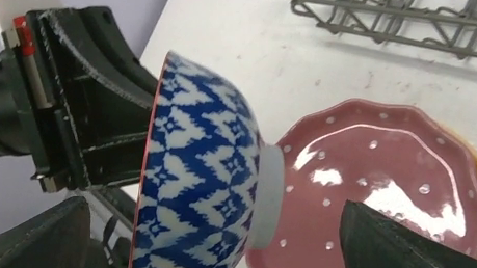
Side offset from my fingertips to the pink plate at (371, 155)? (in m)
Roughly 0.127 m right.
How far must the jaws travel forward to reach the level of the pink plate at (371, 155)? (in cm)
15.8 cm or so.
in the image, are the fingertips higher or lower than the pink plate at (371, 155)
In the image, the fingertips appear lower than the pink plate at (371, 155).
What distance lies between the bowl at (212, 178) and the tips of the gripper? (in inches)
The bowl at (212, 178) is 0.5 in away.
